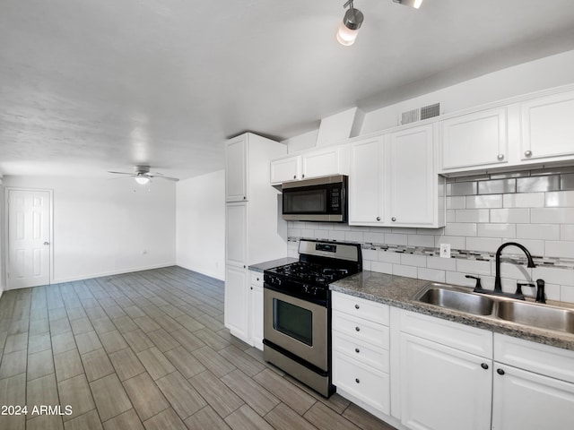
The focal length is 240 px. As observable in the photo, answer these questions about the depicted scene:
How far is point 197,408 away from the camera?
6.40 feet

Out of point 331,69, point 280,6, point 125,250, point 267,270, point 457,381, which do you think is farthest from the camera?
point 125,250

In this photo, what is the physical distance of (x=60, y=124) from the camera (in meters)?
2.59

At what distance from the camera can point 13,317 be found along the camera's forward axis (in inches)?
145

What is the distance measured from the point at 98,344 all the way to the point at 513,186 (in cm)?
448

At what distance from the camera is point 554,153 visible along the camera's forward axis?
1.40m

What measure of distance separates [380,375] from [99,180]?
7.15 meters

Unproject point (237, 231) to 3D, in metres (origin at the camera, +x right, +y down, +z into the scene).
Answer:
(-0.61, 0.20, 2.94)

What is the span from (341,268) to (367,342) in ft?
2.85

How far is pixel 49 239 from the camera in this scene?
551cm

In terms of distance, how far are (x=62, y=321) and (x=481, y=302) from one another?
516 centimetres

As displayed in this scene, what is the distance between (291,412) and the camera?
189 cm

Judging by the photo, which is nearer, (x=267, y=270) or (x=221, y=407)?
(x=221, y=407)

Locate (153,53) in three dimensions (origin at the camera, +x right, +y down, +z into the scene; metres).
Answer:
(-0.84, -1.02, 1.52)

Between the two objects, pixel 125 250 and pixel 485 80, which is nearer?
pixel 485 80

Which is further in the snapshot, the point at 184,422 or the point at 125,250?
the point at 125,250

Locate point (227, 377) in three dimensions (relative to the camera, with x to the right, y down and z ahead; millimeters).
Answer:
(-572, 1561, 2311)

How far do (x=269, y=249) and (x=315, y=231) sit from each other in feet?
2.02

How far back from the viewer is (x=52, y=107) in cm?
219

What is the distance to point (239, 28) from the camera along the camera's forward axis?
134 cm

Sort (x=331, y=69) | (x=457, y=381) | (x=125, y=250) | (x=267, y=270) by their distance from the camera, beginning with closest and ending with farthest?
(x=457, y=381)
(x=331, y=69)
(x=267, y=270)
(x=125, y=250)

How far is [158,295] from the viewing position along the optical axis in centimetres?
466

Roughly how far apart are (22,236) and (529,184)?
8.29 m
